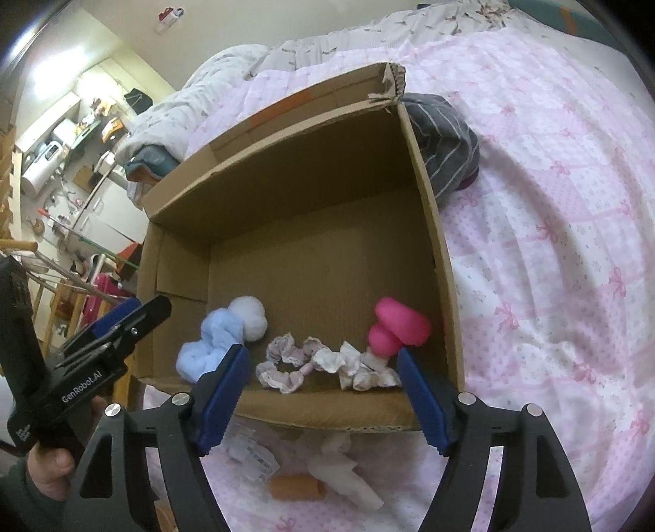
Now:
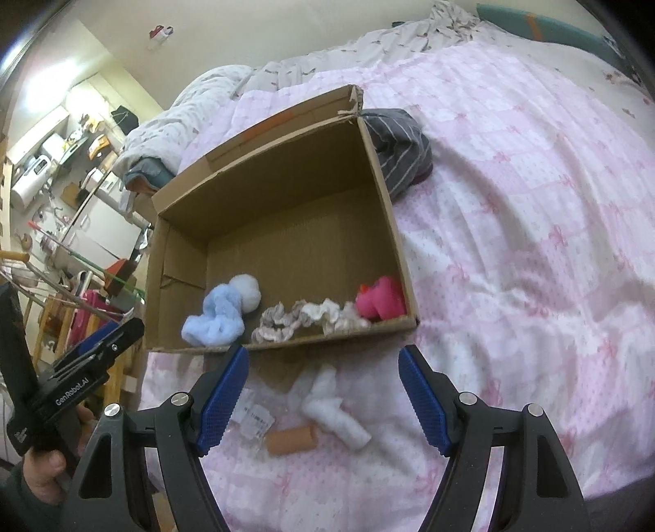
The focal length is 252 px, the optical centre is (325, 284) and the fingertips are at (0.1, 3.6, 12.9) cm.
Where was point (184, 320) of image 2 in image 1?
[178, 349]
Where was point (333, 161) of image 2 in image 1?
[362, 158]
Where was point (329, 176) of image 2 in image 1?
[356, 177]
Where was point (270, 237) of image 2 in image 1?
[281, 248]
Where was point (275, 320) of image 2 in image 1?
[283, 357]
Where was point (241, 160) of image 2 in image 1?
[249, 151]
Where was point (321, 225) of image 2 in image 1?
[345, 238]
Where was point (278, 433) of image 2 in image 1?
[282, 478]
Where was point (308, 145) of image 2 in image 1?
[331, 136]
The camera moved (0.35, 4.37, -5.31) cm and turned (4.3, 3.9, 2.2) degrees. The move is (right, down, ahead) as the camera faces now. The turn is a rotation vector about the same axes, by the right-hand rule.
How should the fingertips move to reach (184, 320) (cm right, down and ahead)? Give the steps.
Match in image 1: (178, 349)
Lens distortion: too large to triangulate
Estimated depth ≈ 29.3 cm
Right of the camera ≈ -18.7 cm
Down from the camera ≈ 4.8 cm
Offset = (right, down, depth) − fingertips = (-18.7, 4.8, 29.3) − (0.1, 3.6, 12.9) = (-18.8, 1.2, 16.4) cm
Is that point where the fingertips would close? no
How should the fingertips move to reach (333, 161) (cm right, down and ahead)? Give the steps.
Match in image 1: (362, 158)
Lens distortion: too large to triangulate
Estimated depth ≈ 24.0 cm
Right of the camera ≈ 0.8 cm
Down from the camera ≈ -12.8 cm
Offset = (right, down, depth) − fingertips = (0.8, -12.8, 24.0) − (0.1, 3.6, 12.9) = (0.7, -16.4, 11.1) cm
Is that point where the fingertips would close? no
